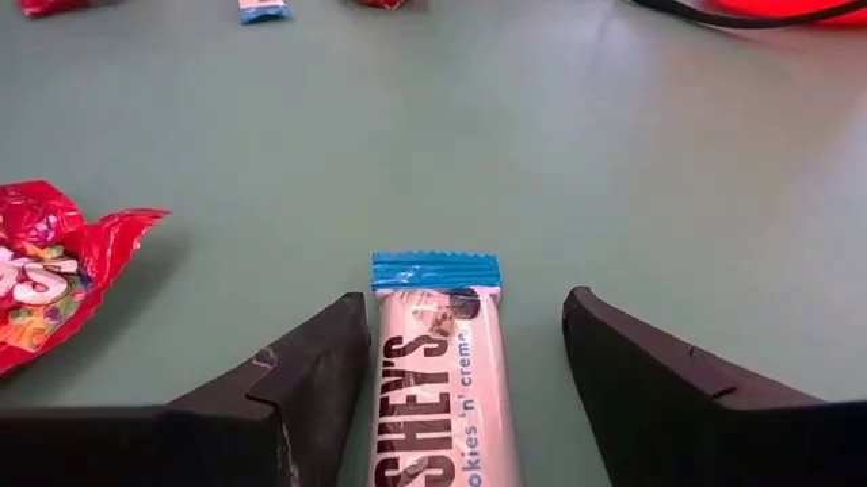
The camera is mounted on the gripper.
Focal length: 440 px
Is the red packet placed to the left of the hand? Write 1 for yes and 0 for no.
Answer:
1
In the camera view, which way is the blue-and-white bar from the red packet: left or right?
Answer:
right
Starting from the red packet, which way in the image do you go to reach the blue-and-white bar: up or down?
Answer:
down
